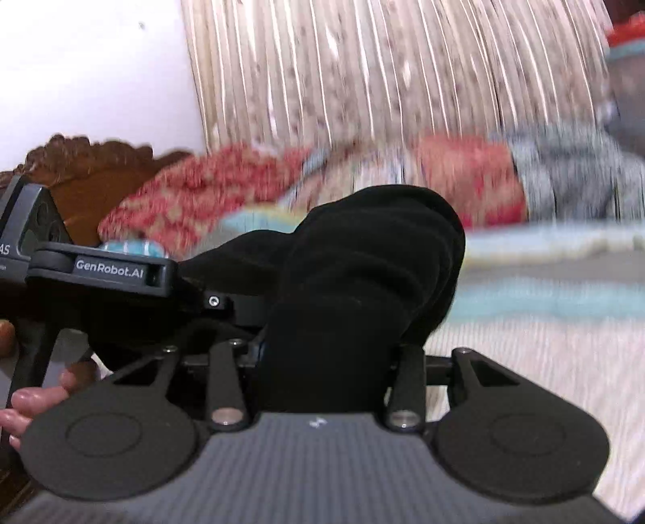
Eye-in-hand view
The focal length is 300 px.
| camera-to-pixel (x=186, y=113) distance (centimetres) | 130.6 |
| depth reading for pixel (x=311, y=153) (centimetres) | 99.7 |
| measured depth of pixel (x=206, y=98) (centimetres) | 135.1 |
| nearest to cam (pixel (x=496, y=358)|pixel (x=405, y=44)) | pixel (x=496, y=358) |
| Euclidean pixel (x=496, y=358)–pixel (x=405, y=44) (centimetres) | 119.7 |
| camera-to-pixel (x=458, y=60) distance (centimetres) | 90.0 |
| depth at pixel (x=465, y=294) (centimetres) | 41.8 |
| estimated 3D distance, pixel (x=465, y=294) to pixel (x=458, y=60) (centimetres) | 102.9 |
